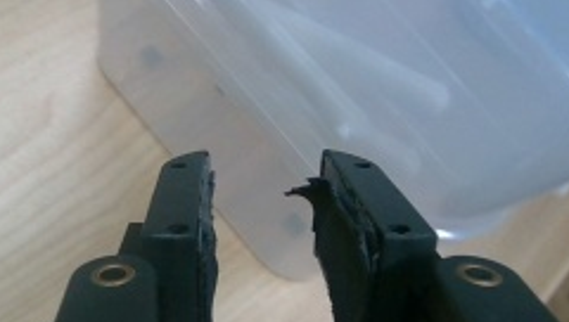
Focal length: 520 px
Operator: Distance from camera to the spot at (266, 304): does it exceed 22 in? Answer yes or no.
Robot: No.
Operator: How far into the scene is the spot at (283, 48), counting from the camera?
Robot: Maybe 7 in.
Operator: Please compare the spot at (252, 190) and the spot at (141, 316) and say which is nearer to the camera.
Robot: Pretty sure it's the spot at (141, 316).
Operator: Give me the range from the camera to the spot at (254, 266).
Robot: Its depth is about 10 in.
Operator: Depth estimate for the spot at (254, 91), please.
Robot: Roughly 7 in.
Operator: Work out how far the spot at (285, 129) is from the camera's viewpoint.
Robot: The spot at (285, 129) sits about 7 in away.
